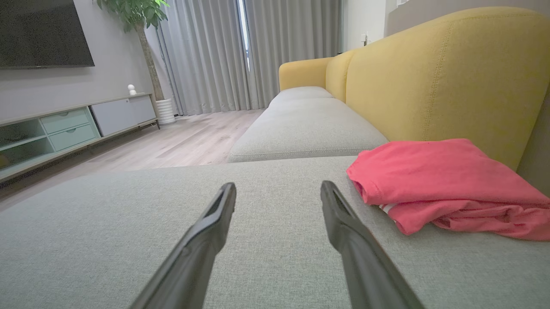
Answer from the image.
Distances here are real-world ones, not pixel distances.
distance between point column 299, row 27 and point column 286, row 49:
0.4 meters
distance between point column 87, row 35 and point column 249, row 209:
3.3 meters
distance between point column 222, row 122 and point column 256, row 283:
2.9 meters
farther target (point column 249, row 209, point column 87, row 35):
point column 87, row 35
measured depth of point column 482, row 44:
0.5 meters
